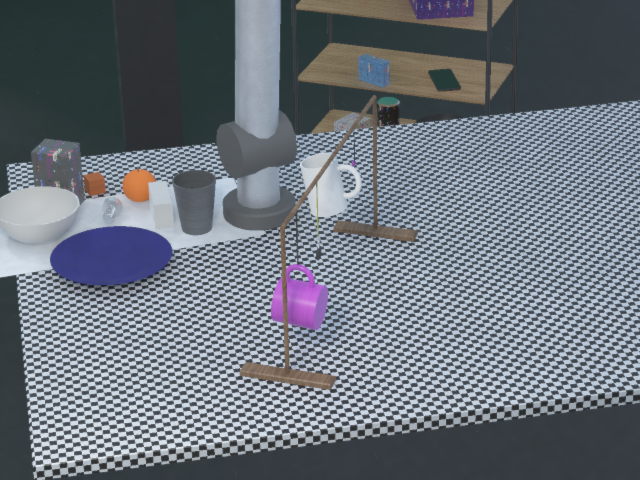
Tell me if the bolt @ (x=111, y=208) is beyond 600 cm from the camera. Return JSON.
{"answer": false}
depth of the cup @ (x=195, y=200)
Answer in centimetres. Return JSON.
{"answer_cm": 338}
How far back from the lens is point (x=38, y=180)? Answer in centimetres. Return JSON.
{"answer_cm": 350}
Say the depth of the plate @ (x=111, y=255). Answer in centimetres. Return JSON.
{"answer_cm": 336}
Point (x=87, y=142) vs point (x=396, y=162), which is nearer the lens? Return JSON.
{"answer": "point (x=396, y=162)"}
Guess how far the cube @ (x=94, y=183) is from the lens. Answer in centimetres. Return JSON.
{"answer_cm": 358}
Report the depth value at point (x=235, y=190). Answer in centimetres. Return JSON.
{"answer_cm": 352}
How distant is point (x=396, y=162) from point (x=511, y=327)? Answer in centimetres. Return JSON.
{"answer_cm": 69}
